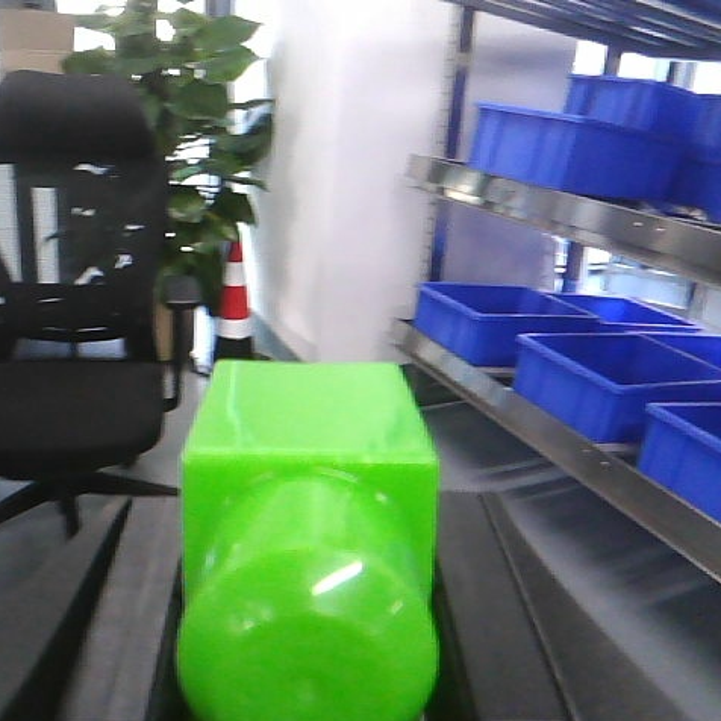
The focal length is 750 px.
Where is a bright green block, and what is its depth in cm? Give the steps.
Pixel: (309, 438)
Edges: (183, 544), (434, 546)
Apparent span = √((434 - 183)² + (546 - 544)²) = 251 px
True span ≈ 2.9 cm
Depth = focal length × true span / apparent span = 750 × 2.9 / 251 = 8.7 cm
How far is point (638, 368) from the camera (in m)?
2.047
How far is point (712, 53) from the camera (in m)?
2.019
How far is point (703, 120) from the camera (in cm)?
186.1
